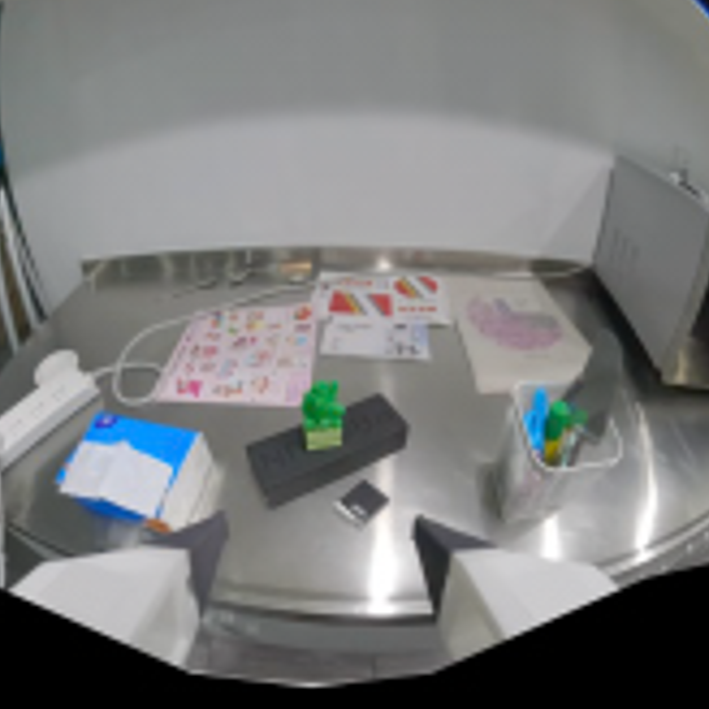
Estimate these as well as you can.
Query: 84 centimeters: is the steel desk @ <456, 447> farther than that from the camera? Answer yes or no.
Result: no
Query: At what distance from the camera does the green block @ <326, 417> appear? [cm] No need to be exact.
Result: roughly 33 centimeters
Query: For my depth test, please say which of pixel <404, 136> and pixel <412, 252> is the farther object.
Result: pixel <412, 252>
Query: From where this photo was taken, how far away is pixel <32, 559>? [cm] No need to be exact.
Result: roughly 80 centimeters
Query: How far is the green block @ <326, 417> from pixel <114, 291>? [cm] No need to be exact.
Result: roughly 62 centimeters
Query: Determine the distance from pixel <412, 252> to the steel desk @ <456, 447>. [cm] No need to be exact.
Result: roughly 42 centimeters
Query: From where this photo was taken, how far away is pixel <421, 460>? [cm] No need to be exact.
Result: roughly 39 centimeters
